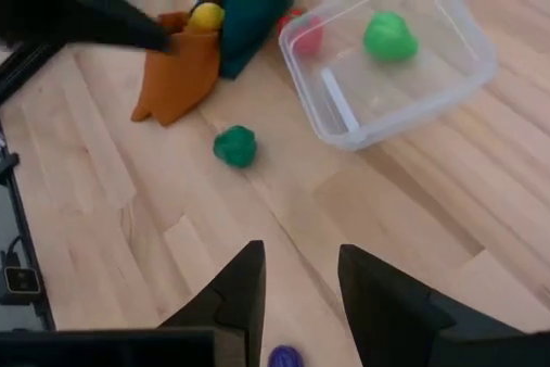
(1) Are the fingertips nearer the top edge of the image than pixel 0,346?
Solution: Yes.
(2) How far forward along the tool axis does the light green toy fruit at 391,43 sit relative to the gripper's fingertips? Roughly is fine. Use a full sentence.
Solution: In the pointing direction, the distance still to close between the jaws and the light green toy fruit at 391,43 is 0.32 metres.
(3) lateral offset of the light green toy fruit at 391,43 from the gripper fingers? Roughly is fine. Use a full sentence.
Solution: For the fingers to line up with the light green toy fruit at 391,43, the hand should shift 0.12 metres to the right.
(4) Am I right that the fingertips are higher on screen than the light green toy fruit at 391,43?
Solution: No.
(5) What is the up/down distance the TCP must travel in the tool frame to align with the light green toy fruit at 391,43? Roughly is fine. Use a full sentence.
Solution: The gripper's vertical error to the light green toy fruit at 391,43, expressed in its own frame, is 0.08 metres up.
